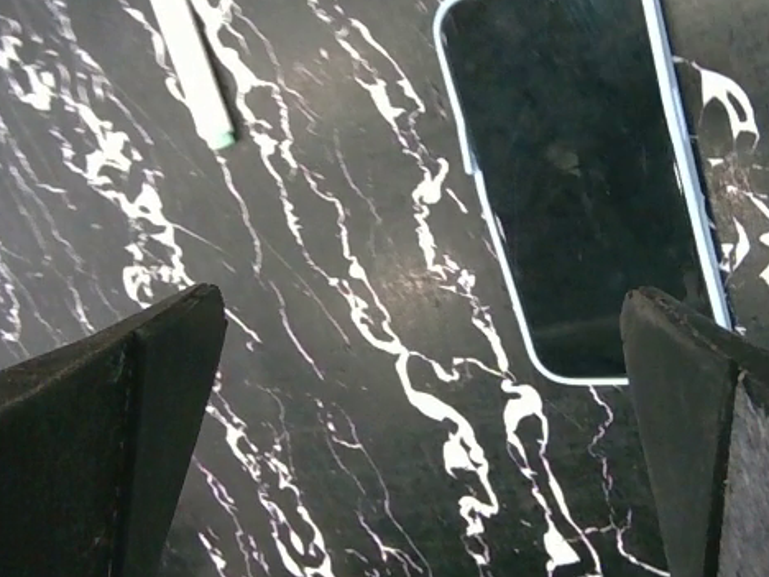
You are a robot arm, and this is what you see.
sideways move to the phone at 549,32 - Right: 4 cm
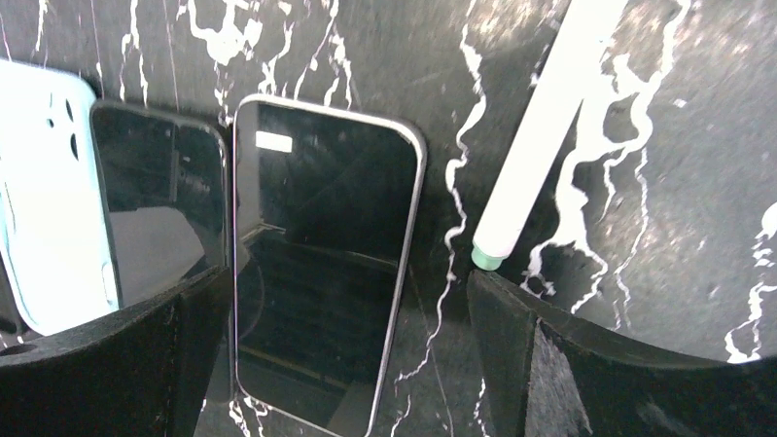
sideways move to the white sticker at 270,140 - Left: 3 cm
